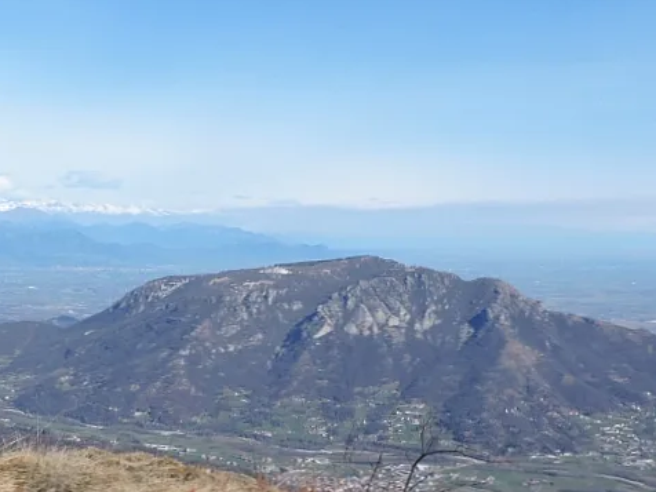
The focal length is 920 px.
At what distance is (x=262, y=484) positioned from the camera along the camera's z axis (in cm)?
1380

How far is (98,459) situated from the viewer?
44.9 feet

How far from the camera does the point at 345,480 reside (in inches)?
672

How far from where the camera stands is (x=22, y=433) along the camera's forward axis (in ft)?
51.2
